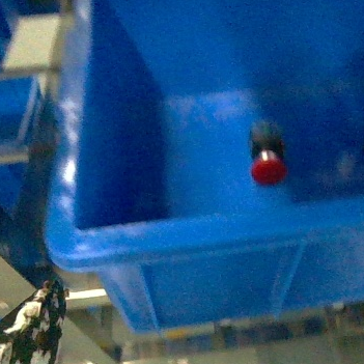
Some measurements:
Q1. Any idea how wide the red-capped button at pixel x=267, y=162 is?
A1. around 3.8 cm

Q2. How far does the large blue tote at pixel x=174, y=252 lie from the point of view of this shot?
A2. around 22.8 cm

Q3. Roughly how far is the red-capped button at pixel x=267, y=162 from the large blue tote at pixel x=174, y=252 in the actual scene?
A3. around 25.0 cm

